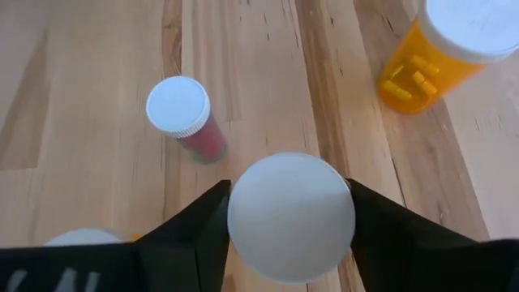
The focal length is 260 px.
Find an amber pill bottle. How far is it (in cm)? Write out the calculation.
Location: (292, 217)
Edge pixels: (227, 218), (354, 218)
Size in the image = 354 - 227 = 127 px
True size ≈ 4.3 cm
Depth = focal length * true size / size in the image = 260 * 4.3 / 127 = 8.8 cm
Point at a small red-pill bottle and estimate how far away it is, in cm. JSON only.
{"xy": [182, 113], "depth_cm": 11.0}
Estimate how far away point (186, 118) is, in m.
0.110
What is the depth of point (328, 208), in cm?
8.8
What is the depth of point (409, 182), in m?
0.158
